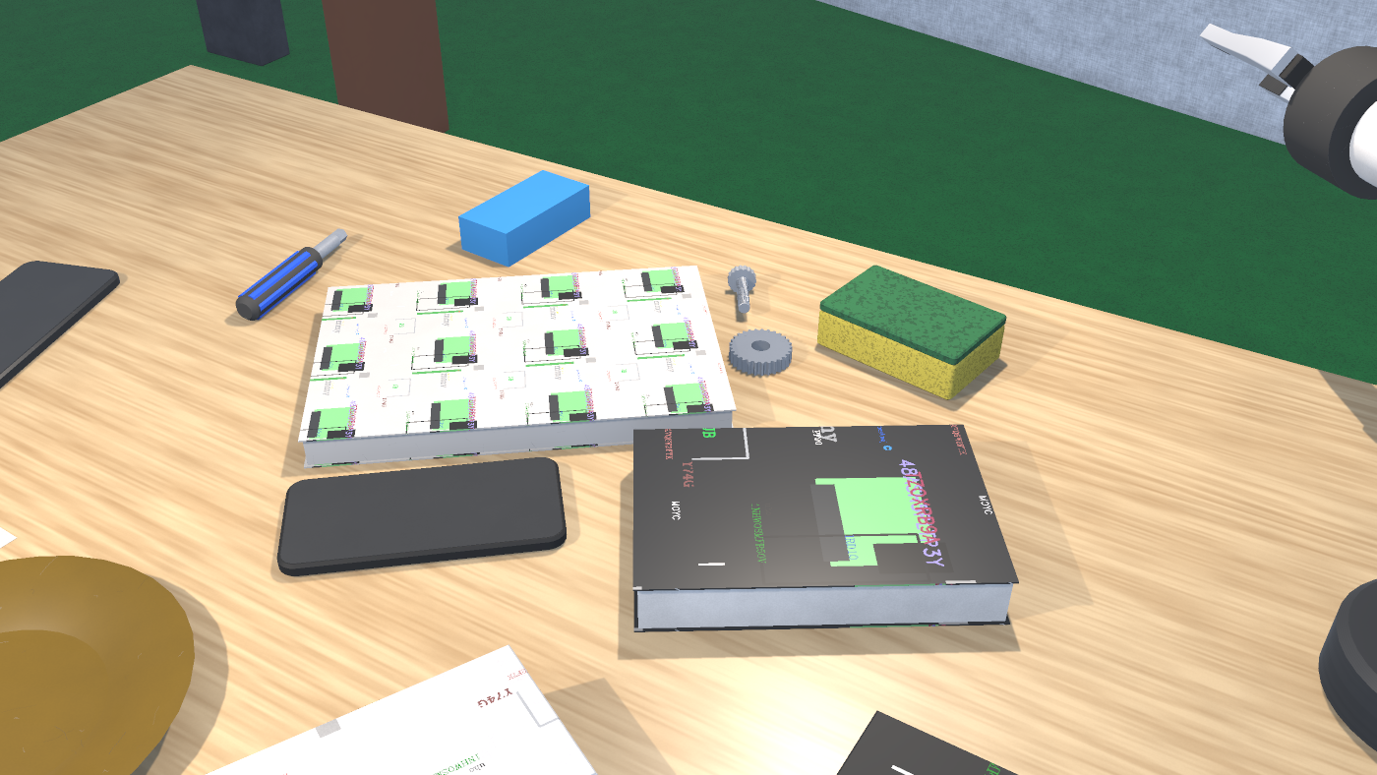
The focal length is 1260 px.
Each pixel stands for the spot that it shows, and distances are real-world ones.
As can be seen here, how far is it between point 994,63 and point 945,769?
11.079 ft

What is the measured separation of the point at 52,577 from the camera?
0.609m

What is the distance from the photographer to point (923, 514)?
2.060ft

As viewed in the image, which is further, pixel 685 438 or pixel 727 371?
pixel 727 371

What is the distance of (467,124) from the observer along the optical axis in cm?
317.9

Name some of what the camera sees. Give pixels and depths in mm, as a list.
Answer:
- book (814, 529): 618 mm

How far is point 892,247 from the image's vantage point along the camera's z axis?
8.781 ft

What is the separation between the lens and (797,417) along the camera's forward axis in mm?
740

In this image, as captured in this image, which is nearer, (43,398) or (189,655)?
(189,655)

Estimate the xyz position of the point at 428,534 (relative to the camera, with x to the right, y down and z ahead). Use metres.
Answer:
(-0.132, 0.075, 0.643)

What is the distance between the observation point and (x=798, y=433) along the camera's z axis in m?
0.682

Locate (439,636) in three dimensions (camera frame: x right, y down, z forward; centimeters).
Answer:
(-11.8, 11.8, 59.7)

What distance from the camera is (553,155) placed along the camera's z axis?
3.032m

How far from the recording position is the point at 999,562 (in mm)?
601

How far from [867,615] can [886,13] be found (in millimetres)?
3473

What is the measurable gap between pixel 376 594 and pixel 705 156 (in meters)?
2.510

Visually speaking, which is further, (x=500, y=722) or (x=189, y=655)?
(x=189, y=655)

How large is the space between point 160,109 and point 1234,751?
975 millimetres
